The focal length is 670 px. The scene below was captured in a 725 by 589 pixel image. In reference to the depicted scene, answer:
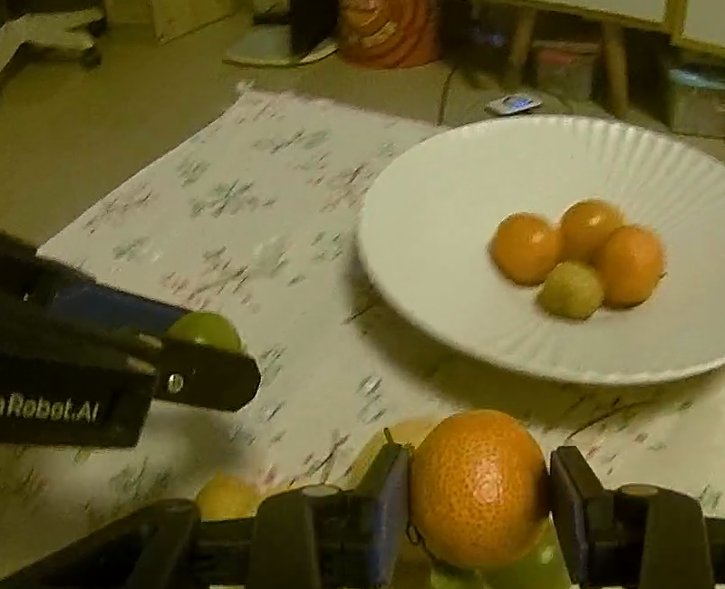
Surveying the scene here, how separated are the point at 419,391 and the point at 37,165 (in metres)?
1.252

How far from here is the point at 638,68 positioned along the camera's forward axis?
3.752ft

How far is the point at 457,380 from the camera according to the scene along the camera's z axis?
0.293 metres

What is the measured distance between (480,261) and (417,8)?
1.154 meters

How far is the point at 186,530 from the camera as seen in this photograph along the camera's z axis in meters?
0.089

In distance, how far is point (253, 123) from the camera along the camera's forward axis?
0.500 meters

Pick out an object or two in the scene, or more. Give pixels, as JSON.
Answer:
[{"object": "green fruit", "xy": [204, 330]}]

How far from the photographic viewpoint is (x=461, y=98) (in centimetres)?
125.9

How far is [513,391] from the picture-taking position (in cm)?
28.5

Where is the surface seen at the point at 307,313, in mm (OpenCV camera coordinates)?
(-27, 9, 334)

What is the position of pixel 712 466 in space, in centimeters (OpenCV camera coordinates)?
(13.8, 7.0, 23.8)

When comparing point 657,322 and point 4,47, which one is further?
point 4,47

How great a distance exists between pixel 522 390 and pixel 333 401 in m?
0.082

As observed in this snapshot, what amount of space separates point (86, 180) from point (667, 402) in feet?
3.818

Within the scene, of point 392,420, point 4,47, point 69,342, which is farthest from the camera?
point 4,47

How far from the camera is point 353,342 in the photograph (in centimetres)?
31.5

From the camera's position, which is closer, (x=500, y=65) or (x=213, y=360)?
(x=213, y=360)

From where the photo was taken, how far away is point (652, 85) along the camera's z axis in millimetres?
1159
